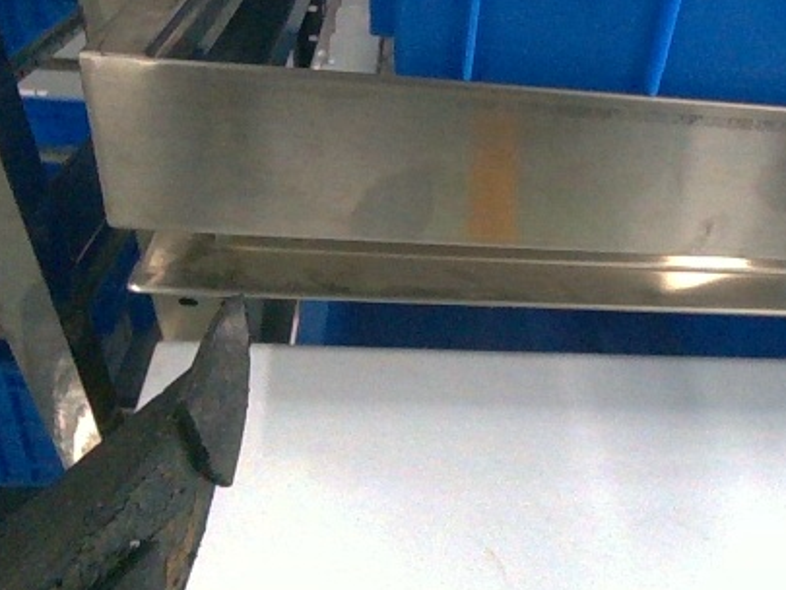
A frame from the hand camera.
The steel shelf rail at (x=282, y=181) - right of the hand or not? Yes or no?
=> no
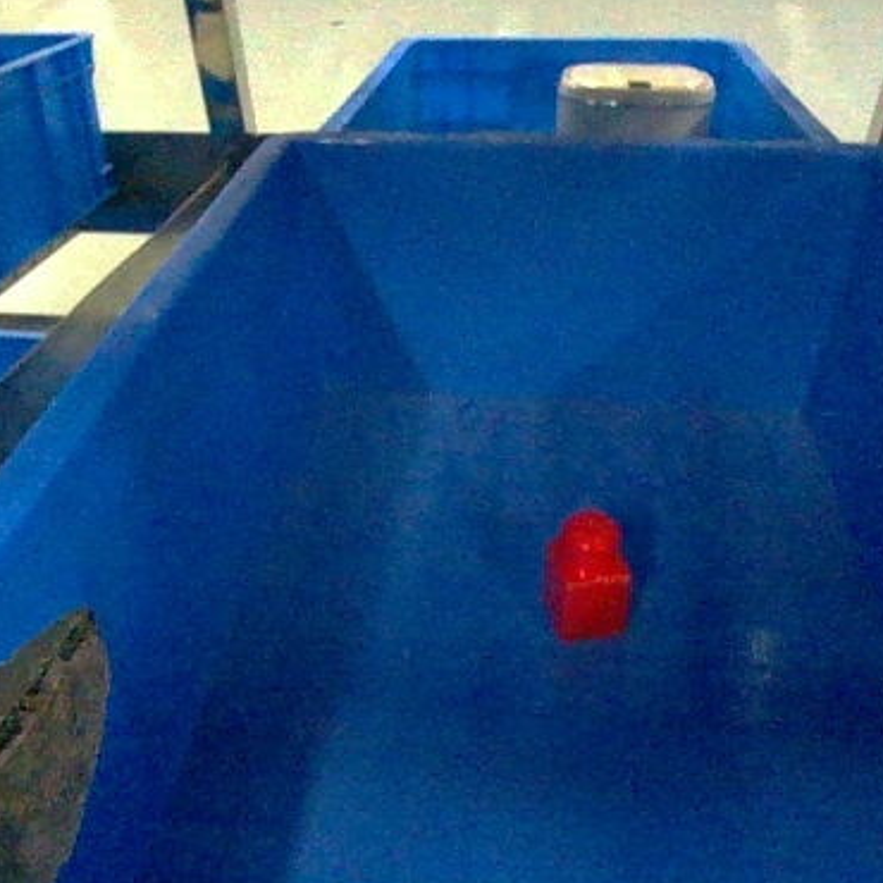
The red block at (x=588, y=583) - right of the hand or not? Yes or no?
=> yes
